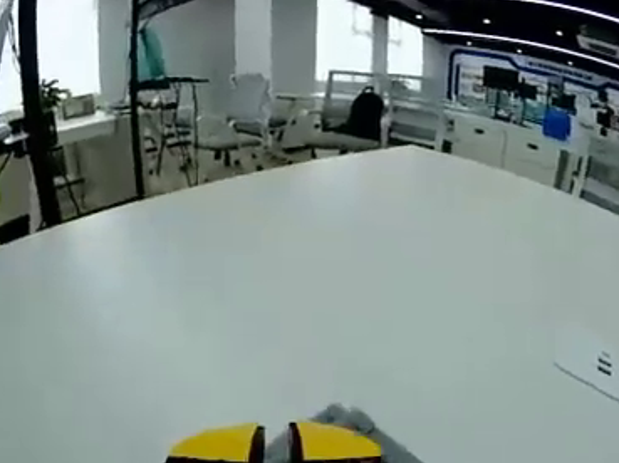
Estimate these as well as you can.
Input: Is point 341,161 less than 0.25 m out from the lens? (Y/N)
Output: N.
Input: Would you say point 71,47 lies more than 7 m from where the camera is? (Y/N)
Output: N.
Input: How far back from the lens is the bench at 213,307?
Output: 0.22 m.
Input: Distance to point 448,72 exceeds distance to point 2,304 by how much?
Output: 5.54 m.
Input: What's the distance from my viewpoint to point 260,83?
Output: 3.05 m.
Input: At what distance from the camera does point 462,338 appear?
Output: 0.20 m.
